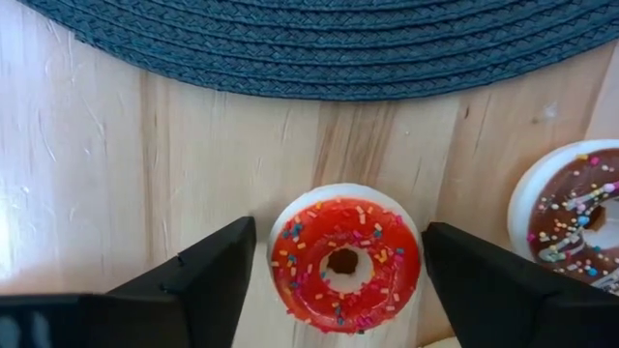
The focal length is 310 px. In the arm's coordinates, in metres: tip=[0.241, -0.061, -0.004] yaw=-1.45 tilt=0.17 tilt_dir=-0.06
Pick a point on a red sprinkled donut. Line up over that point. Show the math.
Red sprinkled donut: pixel (344, 254)
Where the gripper would land: (341, 231)
Gap right in the picture ≈ 0.000 m
Gap up in the picture ≈ -0.005 m
Picture right, in the arm's axes = (cos(yaw), sin(yaw)) = (cos(-1.45), sin(-1.45)) = (0.121, -0.993)
Picture up, in the arm's axes = (-sin(yaw), cos(yaw)) = (0.993, 0.121)
Move = gap right * picture right + gap up * picture up = 0.000 * (0.121, -0.993) + (-0.005) * (0.993, 0.121) = (-0.005, -0.001) m
New position = tip + move = (0.241, -0.061) + (-0.005, -0.001) = (0.236, -0.062) m
Distance to move = sqrt((-0.005)^2 + (-0.001)^2) = 0.005 m
Lined up already (within 0.02 m)? 0.005 < 0.02, so yes
